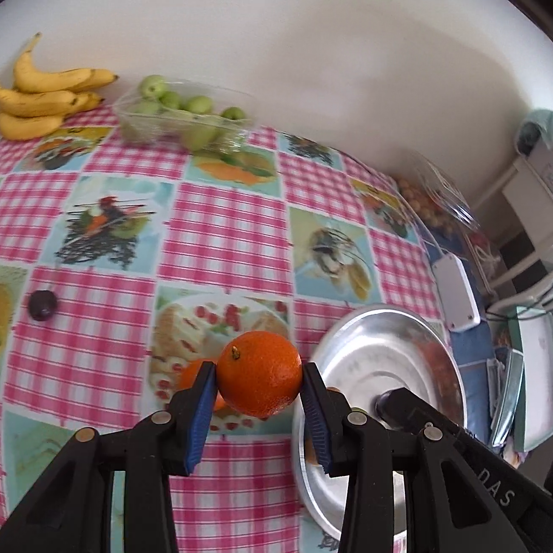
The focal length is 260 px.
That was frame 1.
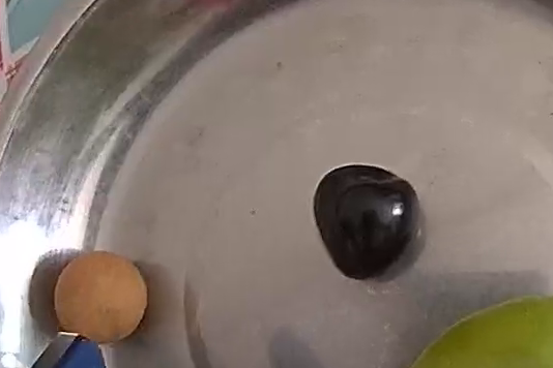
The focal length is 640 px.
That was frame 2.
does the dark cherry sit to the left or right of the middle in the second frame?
right

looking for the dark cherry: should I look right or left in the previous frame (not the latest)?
left

